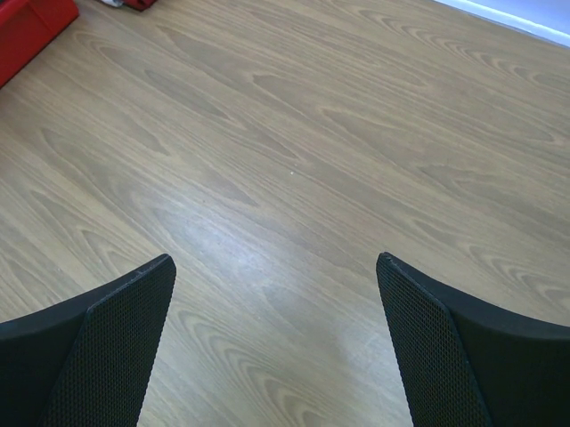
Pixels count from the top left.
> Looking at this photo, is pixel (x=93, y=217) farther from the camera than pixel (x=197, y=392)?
Yes.
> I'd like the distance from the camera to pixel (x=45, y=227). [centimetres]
Close to 40.2 cm.
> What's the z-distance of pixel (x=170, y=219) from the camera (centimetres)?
Maybe 38.8 cm.
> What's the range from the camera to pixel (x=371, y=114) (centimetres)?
The camera is 41.4 cm from pixel (x=371, y=114).
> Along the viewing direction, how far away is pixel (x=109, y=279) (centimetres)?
36.8 cm or so.
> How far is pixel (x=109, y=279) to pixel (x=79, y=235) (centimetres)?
Just about 7.0 cm.
